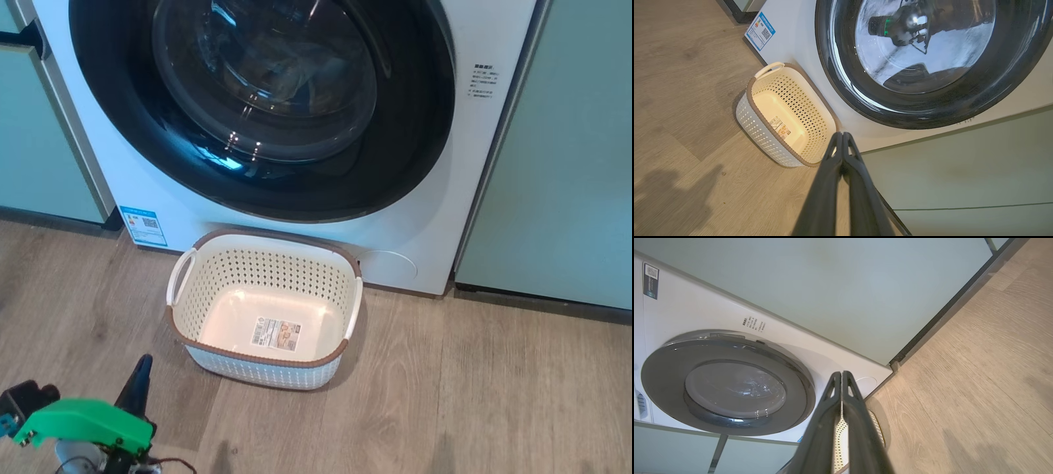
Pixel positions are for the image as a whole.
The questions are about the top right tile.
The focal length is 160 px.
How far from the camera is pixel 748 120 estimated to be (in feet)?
1.337

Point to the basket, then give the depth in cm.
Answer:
(758, 134), 41.9 cm

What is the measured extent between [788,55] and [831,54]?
0.168m

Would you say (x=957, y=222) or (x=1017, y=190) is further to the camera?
(x=957, y=222)

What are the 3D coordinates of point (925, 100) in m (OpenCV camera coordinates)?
(0.214, -0.037, 0.412)

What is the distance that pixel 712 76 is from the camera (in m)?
0.450

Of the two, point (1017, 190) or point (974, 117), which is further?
point (1017, 190)

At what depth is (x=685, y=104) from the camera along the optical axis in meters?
0.379

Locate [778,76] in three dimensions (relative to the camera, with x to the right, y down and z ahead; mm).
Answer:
(-204, -120, 505)

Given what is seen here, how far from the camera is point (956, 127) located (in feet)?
1.458

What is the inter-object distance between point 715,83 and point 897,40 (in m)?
0.514

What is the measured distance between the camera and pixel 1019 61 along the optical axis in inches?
11.50

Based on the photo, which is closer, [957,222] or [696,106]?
[696,106]

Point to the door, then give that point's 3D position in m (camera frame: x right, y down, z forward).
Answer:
[961, 108], at (0.283, -0.014, 0.376)

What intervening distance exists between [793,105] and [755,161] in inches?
8.88

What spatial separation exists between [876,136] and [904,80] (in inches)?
8.86

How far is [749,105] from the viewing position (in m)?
0.374

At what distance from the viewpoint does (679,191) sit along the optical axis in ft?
1.041

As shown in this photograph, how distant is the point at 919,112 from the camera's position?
0.426m
